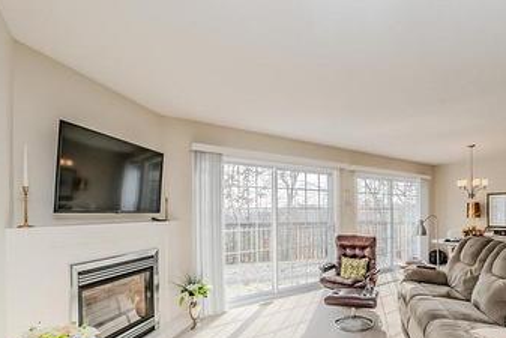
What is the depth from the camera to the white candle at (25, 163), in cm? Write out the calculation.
Opposite edges: (25, 145), (25, 187)
Actual size across the view ≈ 26.8 cm
Apparent size = 187 − 145 = 42 px
Focal length ≈ 340 px
Depth = focal length × actual size ÷ apparent size = 340 × 26.8 ÷ 42 = 217.0 cm
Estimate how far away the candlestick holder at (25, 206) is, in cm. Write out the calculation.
Opposite edges: (25, 185), (25, 228)
Actual size across the view ≈ 26.9 cm
Apparent size = 228 − 185 = 43 px
Depth = focal length × actual size ÷ apparent size = 340 × 26.9 ÷ 43 = 212.7 cm
